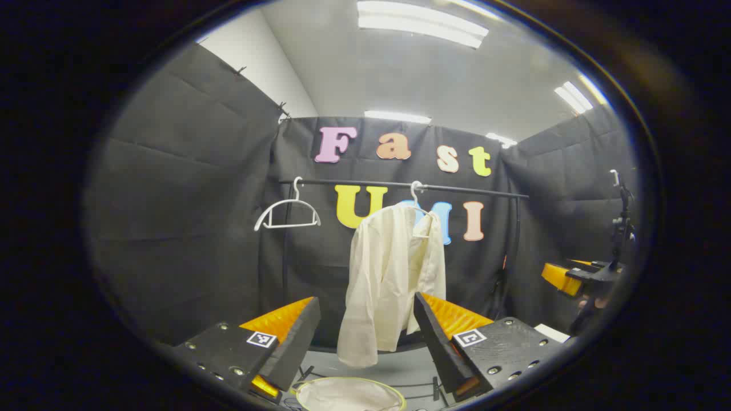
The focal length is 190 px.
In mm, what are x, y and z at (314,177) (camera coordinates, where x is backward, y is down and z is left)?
(-1273, -258, 367)

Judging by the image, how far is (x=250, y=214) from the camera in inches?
41.21

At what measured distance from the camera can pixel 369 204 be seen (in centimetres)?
118.9

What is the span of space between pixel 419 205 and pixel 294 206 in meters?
0.836

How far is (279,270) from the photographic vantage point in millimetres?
1091

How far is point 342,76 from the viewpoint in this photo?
192.3 cm

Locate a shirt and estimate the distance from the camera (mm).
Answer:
(392, 274), 517 mm

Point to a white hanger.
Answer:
[422,213]

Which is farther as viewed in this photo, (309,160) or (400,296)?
(309,160)

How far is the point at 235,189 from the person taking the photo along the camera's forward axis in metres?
0.925

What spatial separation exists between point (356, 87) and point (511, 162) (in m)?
2.350

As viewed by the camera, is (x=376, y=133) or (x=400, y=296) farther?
(x=376, y=133)

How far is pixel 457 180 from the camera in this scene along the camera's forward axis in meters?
1.246

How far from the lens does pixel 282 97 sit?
1.617 meters

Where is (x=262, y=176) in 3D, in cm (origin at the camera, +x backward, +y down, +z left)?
(-117.7, -26.6, 75.0)

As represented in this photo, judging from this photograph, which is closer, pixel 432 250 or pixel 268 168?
pixel 432 250

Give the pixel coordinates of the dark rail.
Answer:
(457, 189)

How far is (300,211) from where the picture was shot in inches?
45.78

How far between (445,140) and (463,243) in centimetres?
93.6

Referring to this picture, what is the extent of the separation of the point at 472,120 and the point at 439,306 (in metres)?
3.398
